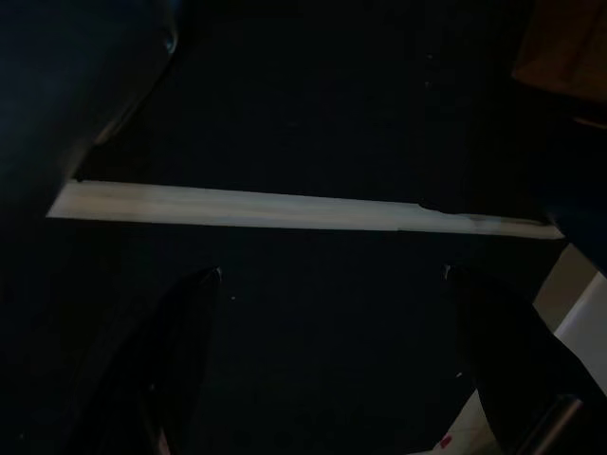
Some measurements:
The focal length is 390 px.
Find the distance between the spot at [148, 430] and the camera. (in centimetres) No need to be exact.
7 centimetres
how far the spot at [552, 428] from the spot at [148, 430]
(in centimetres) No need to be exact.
7 centimetres
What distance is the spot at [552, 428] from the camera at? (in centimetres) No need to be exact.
7 centimetres
